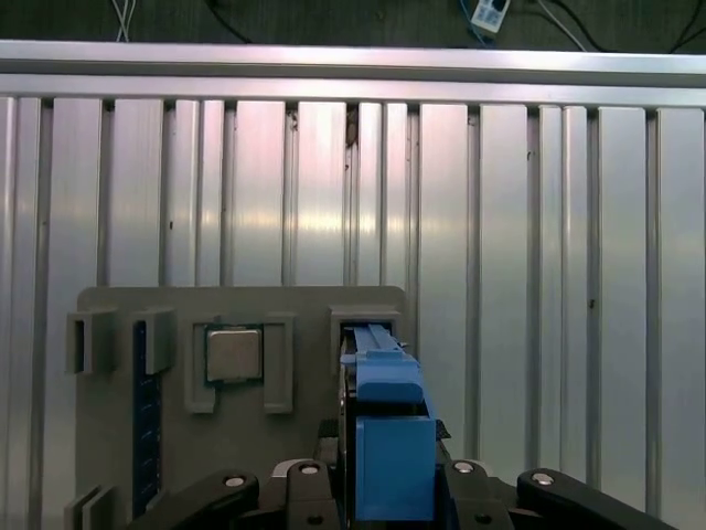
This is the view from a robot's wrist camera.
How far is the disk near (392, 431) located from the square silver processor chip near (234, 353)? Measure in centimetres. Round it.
approx. 17 cm
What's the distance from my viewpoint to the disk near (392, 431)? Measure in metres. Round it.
approx. 0.12 m
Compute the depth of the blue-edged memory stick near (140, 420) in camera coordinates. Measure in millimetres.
approx. 250 mm
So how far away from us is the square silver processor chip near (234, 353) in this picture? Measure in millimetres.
approx. 264 mm
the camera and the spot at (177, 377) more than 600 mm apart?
nope
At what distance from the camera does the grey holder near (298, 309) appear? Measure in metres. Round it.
approx. 0.27 m
